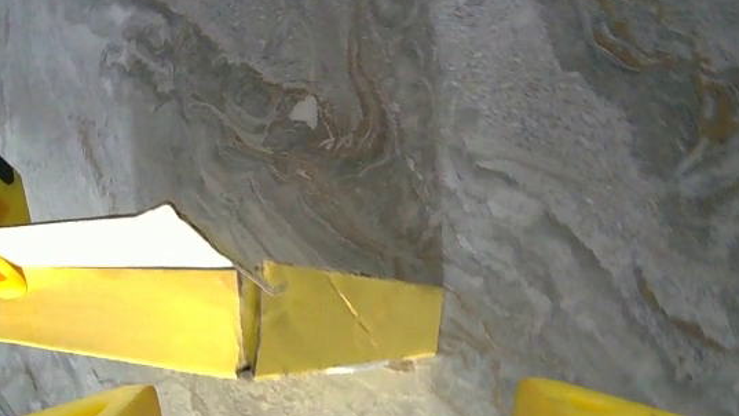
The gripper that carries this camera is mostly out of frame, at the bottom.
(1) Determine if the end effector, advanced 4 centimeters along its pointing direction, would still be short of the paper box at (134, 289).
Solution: yes
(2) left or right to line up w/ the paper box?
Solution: left
